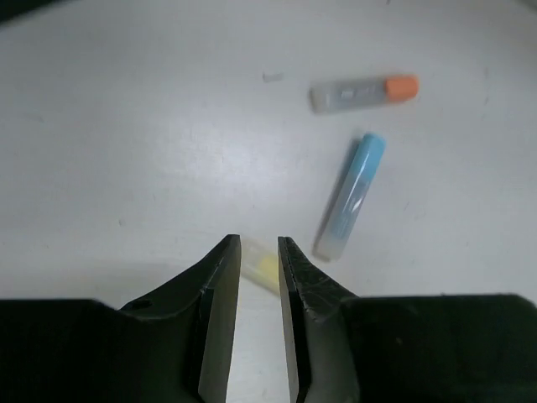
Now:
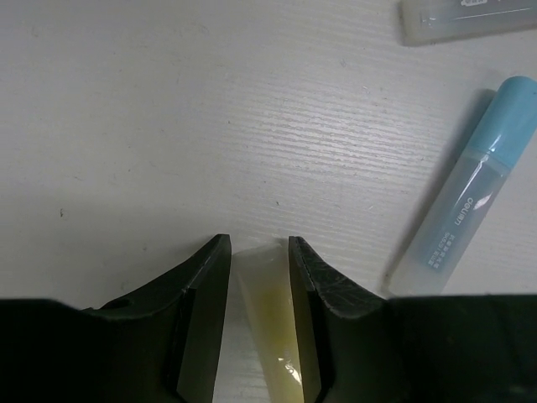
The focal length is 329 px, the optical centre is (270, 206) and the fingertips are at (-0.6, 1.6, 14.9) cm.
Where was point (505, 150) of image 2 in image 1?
[367, 172]
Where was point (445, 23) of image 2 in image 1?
[334, 103]
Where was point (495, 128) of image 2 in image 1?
[362, 160]
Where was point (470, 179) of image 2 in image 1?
[352, 187]
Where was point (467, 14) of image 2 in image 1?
[344, 100]
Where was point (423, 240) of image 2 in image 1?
[333, 222]
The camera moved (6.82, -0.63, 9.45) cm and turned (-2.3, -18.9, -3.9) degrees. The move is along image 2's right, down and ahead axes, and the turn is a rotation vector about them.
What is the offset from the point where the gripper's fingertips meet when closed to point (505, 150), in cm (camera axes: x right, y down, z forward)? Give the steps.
Match in image 1: (367, 172)
Lens distortion: small, but the parallax is too slight for a reliable depth
Estimated depth ≈ 14.8 cm
Right of the camera = (x - centre x) · depth / focal length = (505 - 270) · 14.8 / 329 = 10.6 cm
Down from the camera = (y - centre y) · depth / focal length = (150 - 206) · 14.8 / 329 = -2.5 cm
From the fingertips = (right, down, depth) - fingertips = (10.6, -2.5, 14.8) - (-0.6, 1.6, 14.9) = (11.2, -4.1, -0.1) cm
Between the fingers? no
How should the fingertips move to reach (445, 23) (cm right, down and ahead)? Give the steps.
Match in image 1: (334, 103)
Lens distortion: small
Without the rotation = (334, 103) rotated by (2.3, 18.9, 3.9) degrees = (470, 82)
Shift in y = 82 - 23 = 59 px
Pixels from centre = 82 - 206 = -124 px
Depth = (focal length · move down - pixels from centre · move ahead) / shift = (329 · (-0.63) - (-124) · 9.45) / 59 = (-207.27 - (-1171.8)) / 59 = 964.53 / 59 = 16.3 cm
Right of the camera = (x - centre x) · depth / focal length = (445 - 270) · 16.3 / 329 = 8.7 cm
Down from the camera = (y - centre y) · depth / focal length = (23 - 206) · 16.3 / 329 = -9.1 cm
From the fingertips = (right, down, depth) - fingertips = (8.7, -9.1, 16.3) - (-0.6, 1.6, 14.9) = (9.3, -10.7, 1.4) cm
Between the fingers? no
